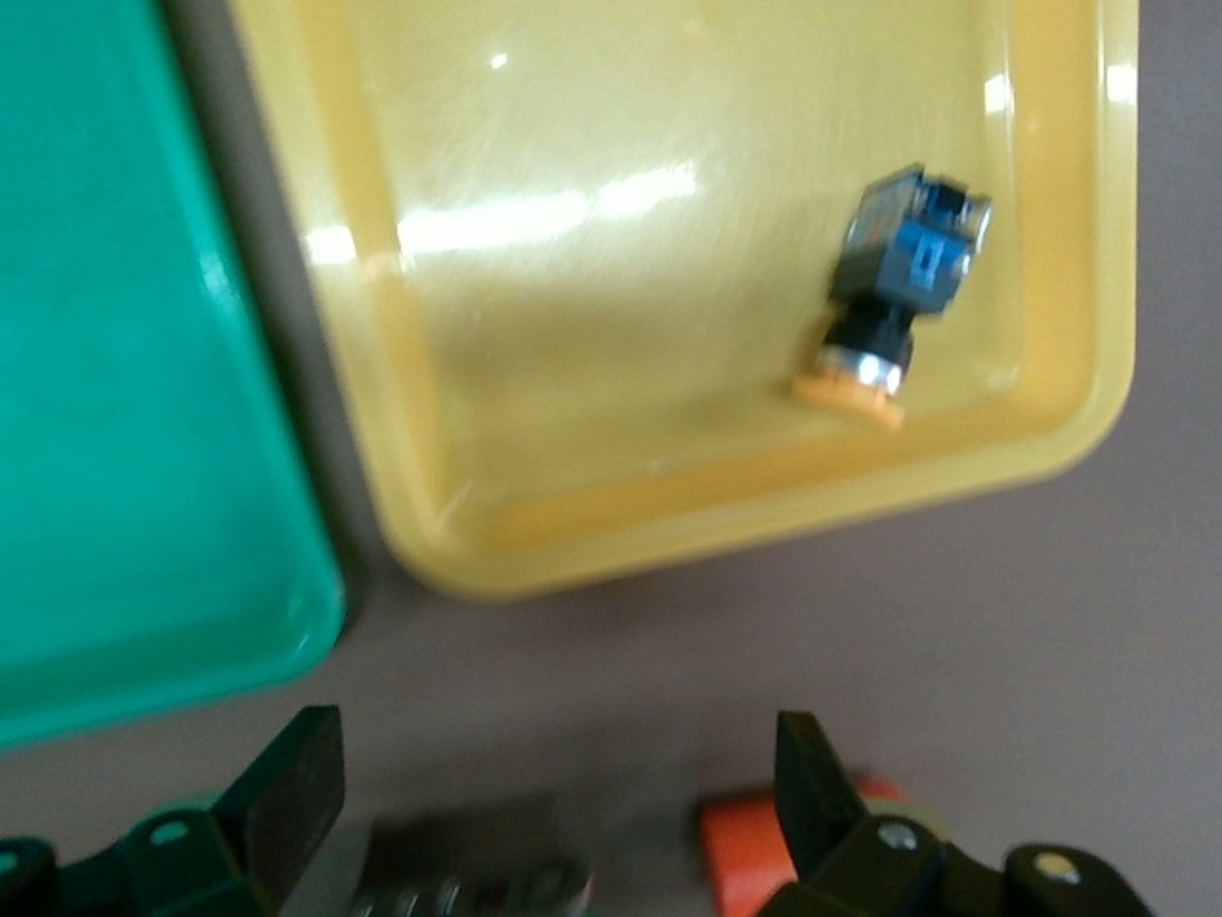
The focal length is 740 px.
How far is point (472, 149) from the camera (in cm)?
24.2
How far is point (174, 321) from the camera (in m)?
0.244
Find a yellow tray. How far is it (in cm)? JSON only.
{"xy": [631, 251], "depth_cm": 25.6}
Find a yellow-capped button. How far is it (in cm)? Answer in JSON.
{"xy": [894, 287], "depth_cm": 23.5}
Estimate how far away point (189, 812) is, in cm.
11.1
